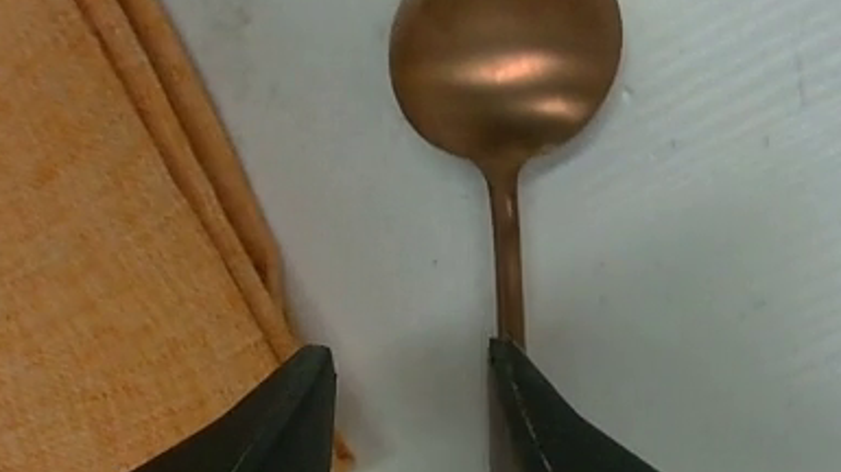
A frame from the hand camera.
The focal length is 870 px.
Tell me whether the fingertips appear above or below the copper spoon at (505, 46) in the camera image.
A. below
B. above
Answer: A
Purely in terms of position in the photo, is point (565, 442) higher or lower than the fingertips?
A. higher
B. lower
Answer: B
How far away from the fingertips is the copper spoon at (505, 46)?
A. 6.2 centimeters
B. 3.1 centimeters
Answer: A
